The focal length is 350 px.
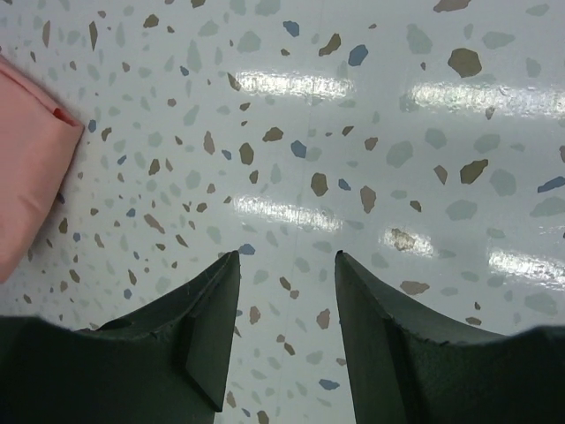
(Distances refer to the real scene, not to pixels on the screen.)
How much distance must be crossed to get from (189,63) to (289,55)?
0.098 meters

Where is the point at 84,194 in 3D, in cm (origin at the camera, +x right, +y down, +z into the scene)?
(-24.2, -2.7, 40.6)

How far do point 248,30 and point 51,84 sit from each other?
0.261 m

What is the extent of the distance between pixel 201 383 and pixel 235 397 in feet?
1.087

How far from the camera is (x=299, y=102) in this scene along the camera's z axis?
0.897 ft

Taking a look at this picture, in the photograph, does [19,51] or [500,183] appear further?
[19,51]

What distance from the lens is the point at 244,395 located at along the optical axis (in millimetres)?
369

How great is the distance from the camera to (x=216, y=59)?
0.969 feet

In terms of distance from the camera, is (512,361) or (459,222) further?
(459,222)

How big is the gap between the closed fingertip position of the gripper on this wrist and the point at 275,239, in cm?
16.1

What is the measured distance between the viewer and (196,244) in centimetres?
35.0

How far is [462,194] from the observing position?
9.44 inches

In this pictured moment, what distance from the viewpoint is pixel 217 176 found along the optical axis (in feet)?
1.053

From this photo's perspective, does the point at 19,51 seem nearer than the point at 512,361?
No

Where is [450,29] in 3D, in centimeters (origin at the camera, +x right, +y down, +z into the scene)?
(10.4, -12.1, 22.1)

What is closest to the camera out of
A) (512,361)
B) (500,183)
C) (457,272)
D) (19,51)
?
(512,361)

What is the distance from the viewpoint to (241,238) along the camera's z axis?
32.5 centimetres

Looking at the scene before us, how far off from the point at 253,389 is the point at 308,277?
150 millimetres

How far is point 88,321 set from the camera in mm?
459

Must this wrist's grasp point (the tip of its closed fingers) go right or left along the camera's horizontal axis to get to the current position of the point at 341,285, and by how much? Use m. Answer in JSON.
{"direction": "right", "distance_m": 0.021}

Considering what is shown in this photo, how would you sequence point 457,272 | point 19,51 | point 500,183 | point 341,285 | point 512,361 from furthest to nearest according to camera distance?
1. point 19,51
2. point 457,272
3. point 500,183
4. point 341,285
5. point 512,361

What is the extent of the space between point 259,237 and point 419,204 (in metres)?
0.140

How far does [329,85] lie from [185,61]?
137 millimetres

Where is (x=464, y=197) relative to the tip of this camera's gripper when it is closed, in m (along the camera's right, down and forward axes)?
(0.123, -0.032, 0.090)

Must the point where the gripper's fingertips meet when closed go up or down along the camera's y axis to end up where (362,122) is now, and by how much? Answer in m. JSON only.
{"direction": "up", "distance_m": 0.088}

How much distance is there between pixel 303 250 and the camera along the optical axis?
0.987 ft

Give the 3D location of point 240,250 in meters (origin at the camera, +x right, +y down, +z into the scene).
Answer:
(-0.046, 0.031, 0.329)
